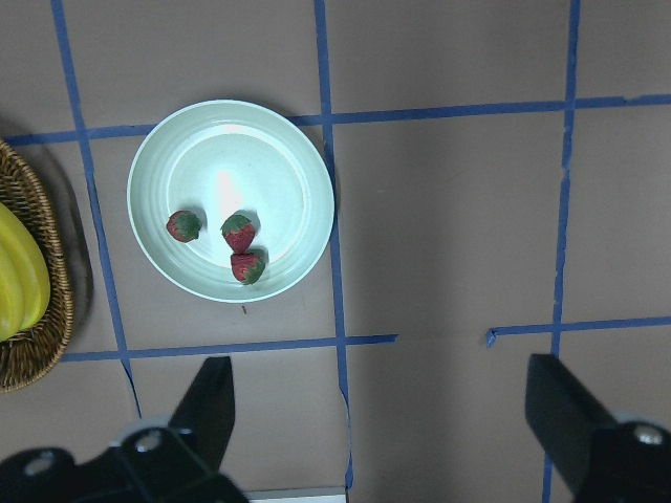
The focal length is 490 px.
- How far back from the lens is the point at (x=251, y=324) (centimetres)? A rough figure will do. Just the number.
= 53
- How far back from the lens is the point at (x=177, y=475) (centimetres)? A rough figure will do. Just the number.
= 9
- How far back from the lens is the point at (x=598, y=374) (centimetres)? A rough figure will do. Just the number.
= 56
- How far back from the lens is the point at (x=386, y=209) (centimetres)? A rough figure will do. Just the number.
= 50
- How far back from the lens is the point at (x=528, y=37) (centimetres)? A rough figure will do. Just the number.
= 46
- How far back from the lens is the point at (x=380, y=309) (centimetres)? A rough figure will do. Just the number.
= 53
